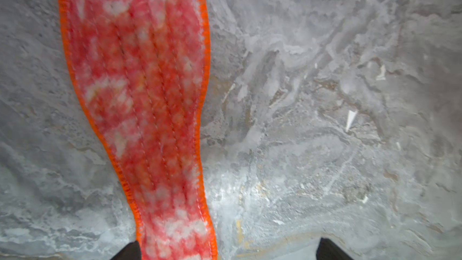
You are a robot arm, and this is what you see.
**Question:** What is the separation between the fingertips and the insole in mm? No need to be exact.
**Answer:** 116 mm in a straight line.

